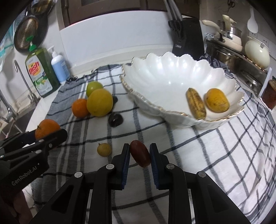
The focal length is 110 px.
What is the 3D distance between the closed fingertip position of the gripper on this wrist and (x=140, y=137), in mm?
51

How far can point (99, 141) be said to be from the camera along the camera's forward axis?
0.594 ft

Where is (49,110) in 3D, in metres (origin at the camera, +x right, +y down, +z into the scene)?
(-0.286, -0.027, 0.250)

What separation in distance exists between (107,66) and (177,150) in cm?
39.1

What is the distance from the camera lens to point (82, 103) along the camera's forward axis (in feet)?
0.676

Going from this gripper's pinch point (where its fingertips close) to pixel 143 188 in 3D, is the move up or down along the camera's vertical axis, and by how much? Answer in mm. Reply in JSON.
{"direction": "down", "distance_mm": 61}

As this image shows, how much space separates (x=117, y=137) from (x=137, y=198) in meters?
0.109

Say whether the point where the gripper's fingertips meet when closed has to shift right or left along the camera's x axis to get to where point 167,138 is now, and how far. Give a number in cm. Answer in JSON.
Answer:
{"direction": "right", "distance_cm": 4.6}

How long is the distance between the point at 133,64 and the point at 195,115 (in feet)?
0.639

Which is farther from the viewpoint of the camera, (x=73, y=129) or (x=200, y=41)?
(x=200, y=41)

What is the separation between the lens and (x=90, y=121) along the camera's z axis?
21.4 centimetres

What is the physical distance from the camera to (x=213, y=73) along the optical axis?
9.38 inches

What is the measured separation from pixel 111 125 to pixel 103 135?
0.081 ft

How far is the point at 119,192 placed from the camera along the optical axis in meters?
0.123

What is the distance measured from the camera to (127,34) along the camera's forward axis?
1.189 ft

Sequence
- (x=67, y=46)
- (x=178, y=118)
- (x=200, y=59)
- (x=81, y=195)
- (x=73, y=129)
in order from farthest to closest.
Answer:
(x=200, y=59) > (x=67, y=46) > (x=73, y=129) > (x=178, y=118) > (x=81, y=195)

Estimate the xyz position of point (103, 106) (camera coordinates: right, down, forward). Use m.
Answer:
(-0.068, -0.023, 0.192)

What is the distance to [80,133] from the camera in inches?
7.67

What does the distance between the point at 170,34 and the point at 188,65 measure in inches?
11.00

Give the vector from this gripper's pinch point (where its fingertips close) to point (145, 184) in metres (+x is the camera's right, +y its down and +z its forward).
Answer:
(0.007, 0.057, 0.000)

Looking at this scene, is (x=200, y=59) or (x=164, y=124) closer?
(x=164, y=124)

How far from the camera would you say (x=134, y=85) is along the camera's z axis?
0.227 m

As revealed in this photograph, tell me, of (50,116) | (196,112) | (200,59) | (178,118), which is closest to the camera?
(178,118)

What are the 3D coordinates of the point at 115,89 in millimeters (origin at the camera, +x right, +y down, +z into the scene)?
(-67, -81, 283)

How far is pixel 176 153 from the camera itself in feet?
0.512

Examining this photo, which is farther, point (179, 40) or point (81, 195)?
point (179, 40)

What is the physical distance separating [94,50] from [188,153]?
50.9 cm
